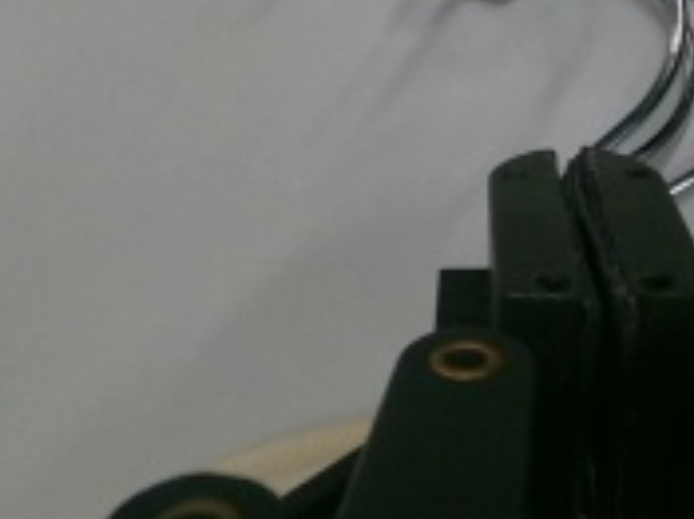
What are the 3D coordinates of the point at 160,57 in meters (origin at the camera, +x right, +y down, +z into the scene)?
(-0.030, -0.033, 0.142)

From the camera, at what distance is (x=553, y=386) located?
7.8cm

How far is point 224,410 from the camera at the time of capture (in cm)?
12.2

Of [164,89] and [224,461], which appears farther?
[164,89]

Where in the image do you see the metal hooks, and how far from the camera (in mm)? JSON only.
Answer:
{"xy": [680, 5], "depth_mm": 136}

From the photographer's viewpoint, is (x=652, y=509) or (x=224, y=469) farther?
(x=224, y=469)

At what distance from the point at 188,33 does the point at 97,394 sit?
58mm

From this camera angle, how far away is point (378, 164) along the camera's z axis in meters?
0.132

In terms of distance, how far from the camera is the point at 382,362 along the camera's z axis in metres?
0.122

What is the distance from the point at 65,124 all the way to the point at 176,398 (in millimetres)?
47

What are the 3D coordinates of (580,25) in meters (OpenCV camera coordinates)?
(0.039, -0.039, 0.137)

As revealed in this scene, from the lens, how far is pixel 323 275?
127 mm

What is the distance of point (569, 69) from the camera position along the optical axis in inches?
5.30

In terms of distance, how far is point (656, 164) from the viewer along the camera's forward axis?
12.8 centimetres

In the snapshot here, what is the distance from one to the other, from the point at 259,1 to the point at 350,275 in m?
0.051

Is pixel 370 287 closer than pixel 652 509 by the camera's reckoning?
No

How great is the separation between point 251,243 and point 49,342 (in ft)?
0.099

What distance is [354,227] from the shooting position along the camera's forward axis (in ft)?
0.423
